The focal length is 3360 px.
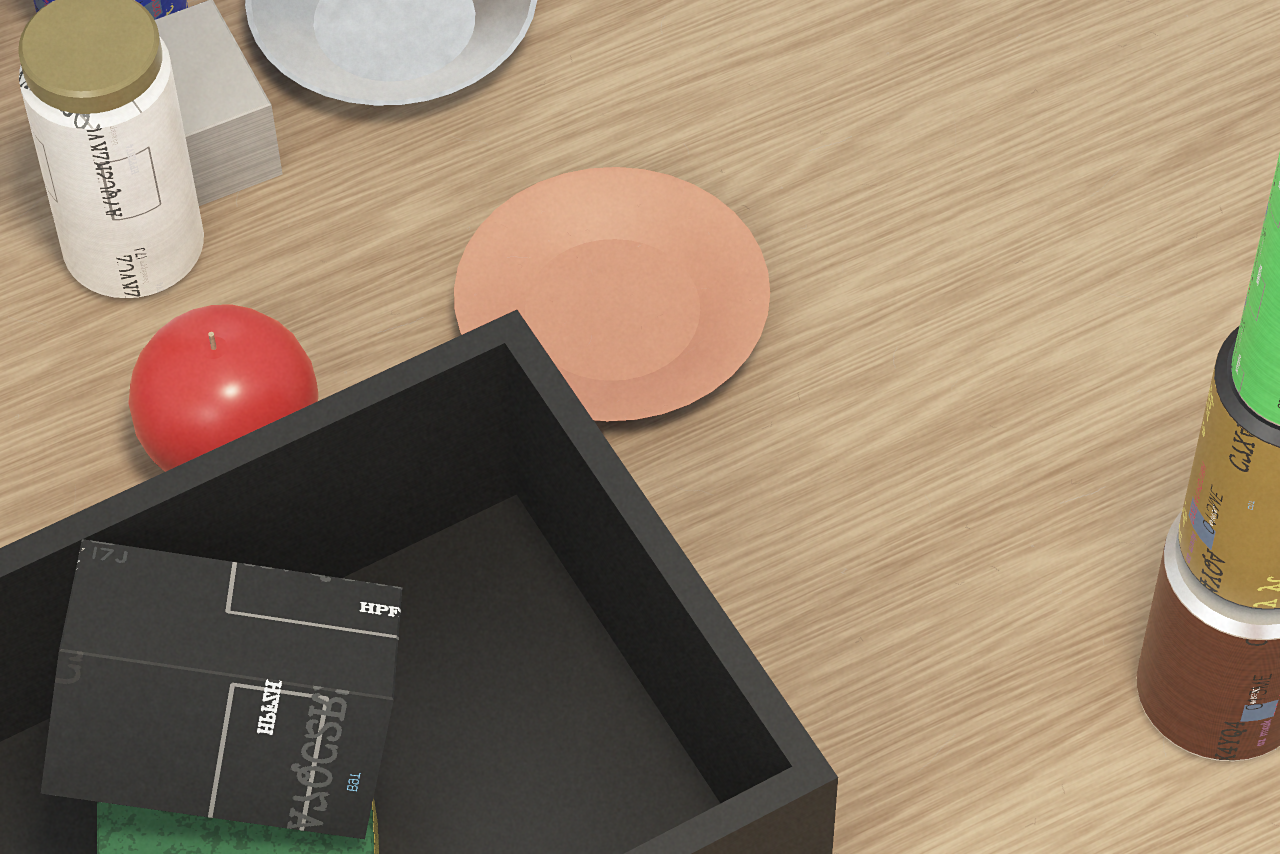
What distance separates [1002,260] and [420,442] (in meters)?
0.316

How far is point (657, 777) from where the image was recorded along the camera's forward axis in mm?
1435

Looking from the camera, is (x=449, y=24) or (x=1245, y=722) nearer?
(x=1245, y=722)

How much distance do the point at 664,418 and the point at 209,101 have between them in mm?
263

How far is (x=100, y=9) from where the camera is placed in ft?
4.881

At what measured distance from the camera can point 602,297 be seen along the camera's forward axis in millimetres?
1577

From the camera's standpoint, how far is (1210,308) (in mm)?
1575

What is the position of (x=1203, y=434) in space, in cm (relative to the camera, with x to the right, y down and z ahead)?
(21.8, 0.3, 130.2)

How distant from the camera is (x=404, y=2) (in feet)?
5.519

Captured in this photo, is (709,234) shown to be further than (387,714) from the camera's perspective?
Yes

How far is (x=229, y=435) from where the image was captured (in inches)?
57.77

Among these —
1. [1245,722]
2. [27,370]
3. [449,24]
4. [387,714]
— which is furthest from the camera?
[449,24]

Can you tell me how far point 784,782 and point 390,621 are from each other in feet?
0.575

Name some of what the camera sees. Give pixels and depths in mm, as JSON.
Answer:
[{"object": "jar", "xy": [111, 145], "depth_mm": 1486}, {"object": "plate", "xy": [622, 286], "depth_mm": 1581}]

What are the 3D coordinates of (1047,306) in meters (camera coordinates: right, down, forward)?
(0.191, -0.056, 1.576)

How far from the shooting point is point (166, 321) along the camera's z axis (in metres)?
1.577

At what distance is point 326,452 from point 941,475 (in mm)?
291

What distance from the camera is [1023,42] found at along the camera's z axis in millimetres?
1668
